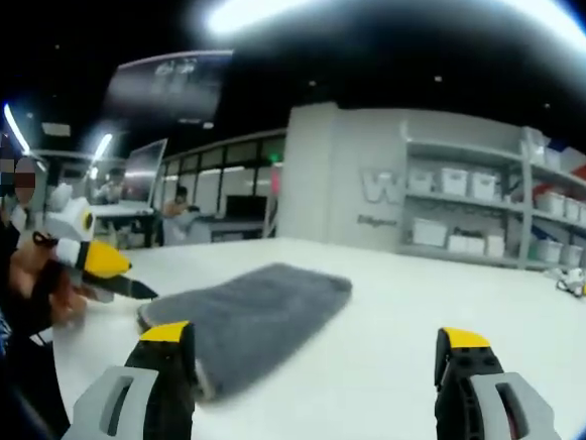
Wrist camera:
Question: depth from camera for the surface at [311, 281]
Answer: ~38.7 cm.

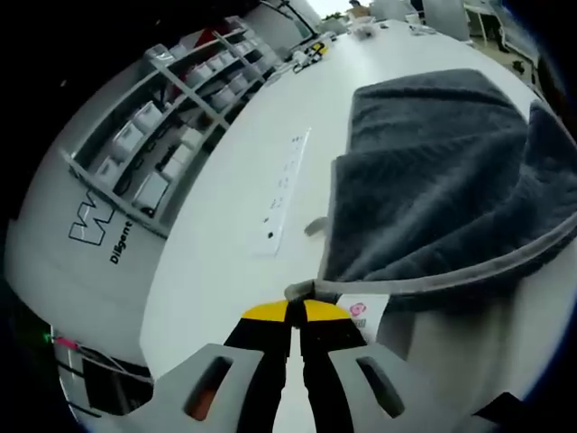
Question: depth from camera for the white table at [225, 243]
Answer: ~36.5 cm.

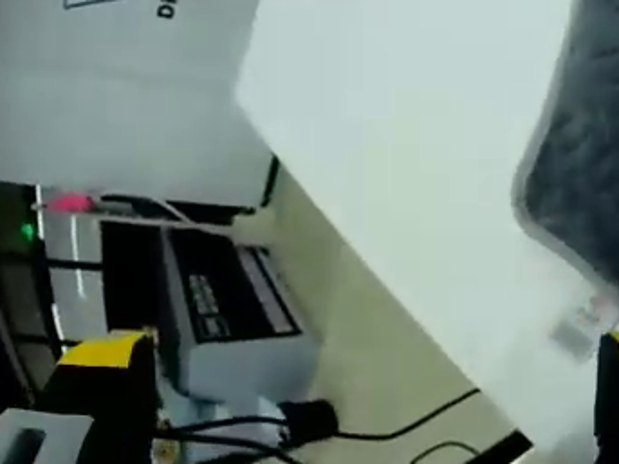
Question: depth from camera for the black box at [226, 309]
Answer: ~196.6 cm.

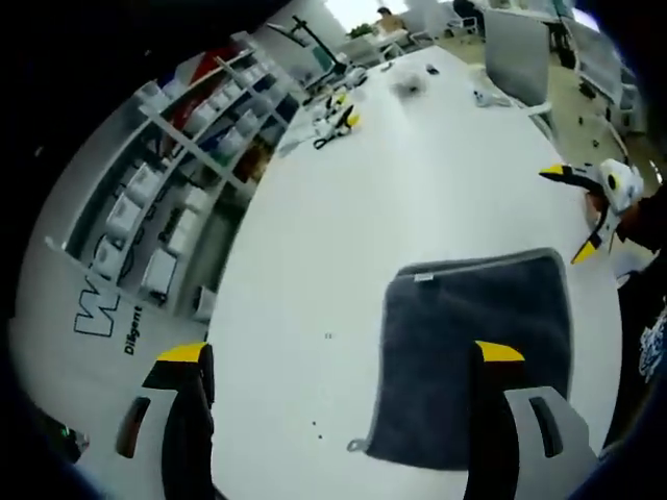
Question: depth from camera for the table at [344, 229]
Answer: ~55.9 cm.

